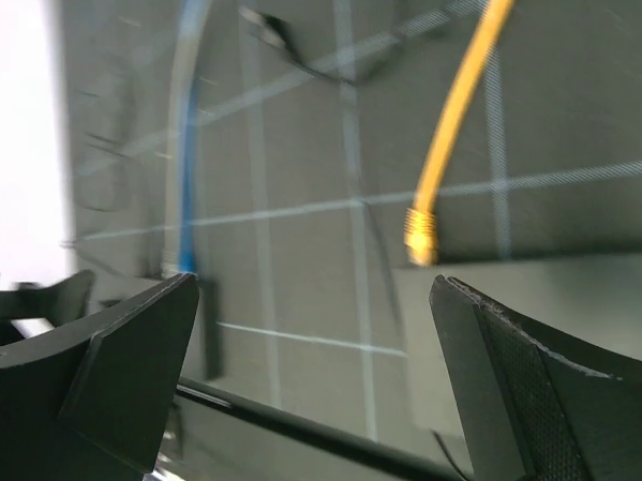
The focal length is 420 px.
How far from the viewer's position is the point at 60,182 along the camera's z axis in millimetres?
749

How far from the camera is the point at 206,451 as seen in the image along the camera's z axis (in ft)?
1.54

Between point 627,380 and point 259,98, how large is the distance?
350mm

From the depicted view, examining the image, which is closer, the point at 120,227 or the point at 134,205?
the point at 134,205

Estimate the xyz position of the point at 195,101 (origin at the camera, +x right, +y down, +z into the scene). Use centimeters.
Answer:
(-13.1, -14.6, 43.4)

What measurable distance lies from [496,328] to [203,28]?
42.3 cm

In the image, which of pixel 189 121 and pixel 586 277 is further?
pixel 189 121

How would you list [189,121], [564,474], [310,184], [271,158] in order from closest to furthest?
[564,474] < [310,184] < [271,158] < [189,121]

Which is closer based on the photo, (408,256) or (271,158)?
(408,256)

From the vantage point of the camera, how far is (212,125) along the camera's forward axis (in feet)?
1.36

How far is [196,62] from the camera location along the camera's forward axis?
16.82 inches

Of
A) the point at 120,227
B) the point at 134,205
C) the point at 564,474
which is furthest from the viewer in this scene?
the point at 120,227

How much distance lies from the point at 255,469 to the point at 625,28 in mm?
441

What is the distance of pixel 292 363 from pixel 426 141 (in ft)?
0.72

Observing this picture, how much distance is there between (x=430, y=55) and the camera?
25.6 centimetres

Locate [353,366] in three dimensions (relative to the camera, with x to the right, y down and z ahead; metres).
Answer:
(0.024, 0.096, 0.321)

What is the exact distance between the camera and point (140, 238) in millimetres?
544

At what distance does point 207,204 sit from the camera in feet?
1.42

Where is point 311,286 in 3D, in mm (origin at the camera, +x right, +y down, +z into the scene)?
(-8, 37, 343)

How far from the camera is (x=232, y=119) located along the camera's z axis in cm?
39.4

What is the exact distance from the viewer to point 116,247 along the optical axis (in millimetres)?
599

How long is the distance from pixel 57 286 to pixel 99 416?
1.363ft

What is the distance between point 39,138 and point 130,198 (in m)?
0.34
